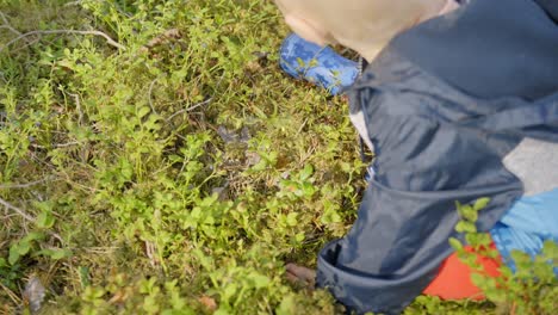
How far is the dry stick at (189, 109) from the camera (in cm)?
263.6
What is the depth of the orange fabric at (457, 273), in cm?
195.5
